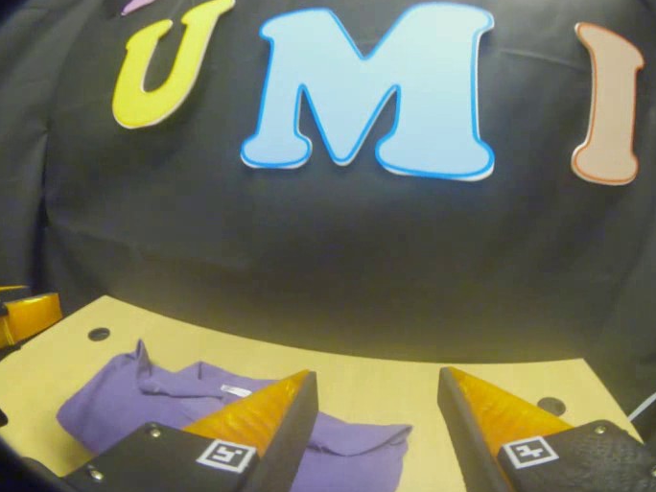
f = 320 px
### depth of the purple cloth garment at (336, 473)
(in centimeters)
23.1 centimeters

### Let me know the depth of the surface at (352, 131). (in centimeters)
36.2 centimeters

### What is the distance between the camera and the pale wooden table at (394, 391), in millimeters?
391 millimeters

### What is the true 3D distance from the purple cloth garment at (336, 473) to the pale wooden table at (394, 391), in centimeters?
18.6 centimeters

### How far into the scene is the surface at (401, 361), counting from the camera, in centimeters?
46.1 centimeters

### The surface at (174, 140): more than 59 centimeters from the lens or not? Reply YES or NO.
NO

